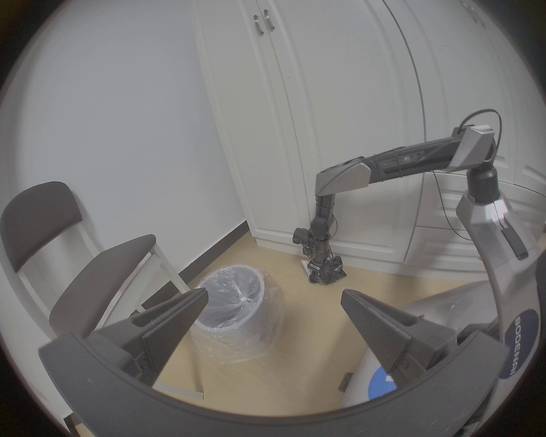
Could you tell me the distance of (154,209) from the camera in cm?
60.8

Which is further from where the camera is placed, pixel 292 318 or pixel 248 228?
pixel 248 228

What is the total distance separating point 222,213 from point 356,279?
0.86m

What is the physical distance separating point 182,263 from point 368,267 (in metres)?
0.97

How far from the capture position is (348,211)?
0.51 meters

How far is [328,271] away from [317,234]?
17.4 centimetres

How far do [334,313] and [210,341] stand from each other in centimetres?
43.3

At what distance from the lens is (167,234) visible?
0.67m

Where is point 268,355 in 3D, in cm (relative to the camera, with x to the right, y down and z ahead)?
(-1.2, 41.9, 35.2)

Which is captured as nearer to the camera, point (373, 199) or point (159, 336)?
point (159, 336)

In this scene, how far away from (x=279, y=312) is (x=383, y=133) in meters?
0.62

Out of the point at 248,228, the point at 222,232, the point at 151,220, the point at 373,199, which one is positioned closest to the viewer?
the point at 373,199

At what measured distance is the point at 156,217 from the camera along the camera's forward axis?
24.35 inches

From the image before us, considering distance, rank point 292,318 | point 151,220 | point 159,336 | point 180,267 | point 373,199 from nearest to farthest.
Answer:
point 159,336 < point 373,199 < point 292,318 < point 151,220 < point 180,267

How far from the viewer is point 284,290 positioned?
0.62m

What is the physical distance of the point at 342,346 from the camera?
1.155 feet

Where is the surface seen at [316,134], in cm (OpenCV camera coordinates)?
(14.3, -27.7, 42.9)

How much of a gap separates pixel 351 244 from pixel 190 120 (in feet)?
3.42

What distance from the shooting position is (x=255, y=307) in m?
0.32

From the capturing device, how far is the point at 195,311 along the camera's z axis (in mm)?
79

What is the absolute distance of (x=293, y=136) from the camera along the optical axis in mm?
466

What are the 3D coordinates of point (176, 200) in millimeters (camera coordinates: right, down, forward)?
(-510, -101, 696)

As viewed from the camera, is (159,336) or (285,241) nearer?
(159,336)
